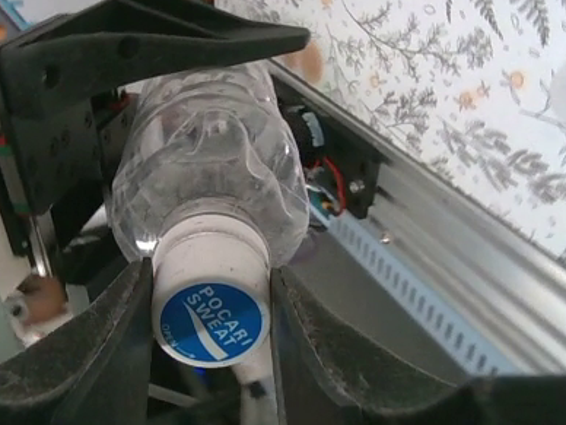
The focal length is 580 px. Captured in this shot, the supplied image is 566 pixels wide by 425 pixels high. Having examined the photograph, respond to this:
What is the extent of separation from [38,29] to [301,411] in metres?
0.153

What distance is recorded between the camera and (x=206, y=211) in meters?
0.146

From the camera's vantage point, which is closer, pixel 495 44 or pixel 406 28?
pixel 495 44

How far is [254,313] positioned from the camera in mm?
137

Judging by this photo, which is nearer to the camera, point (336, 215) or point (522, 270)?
point (522, 270)

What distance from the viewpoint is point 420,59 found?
1.361ft

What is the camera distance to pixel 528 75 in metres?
0.341

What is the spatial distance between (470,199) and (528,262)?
57mm

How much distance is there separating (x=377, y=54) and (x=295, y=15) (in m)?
0.127

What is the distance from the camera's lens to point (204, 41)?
8.25 inches

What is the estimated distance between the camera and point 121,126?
0.810 feet

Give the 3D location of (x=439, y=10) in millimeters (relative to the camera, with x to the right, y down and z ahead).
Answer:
(103, -133, 386)

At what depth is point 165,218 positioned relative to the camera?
0.158 m

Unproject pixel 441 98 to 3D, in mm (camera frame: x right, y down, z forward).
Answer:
(108, -79, 407)

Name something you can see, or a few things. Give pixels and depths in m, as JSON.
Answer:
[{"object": "white bottle cap", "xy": [212, 310], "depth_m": 0.135}]

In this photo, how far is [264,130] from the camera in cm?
17.6

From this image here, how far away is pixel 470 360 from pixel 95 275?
1.083ft
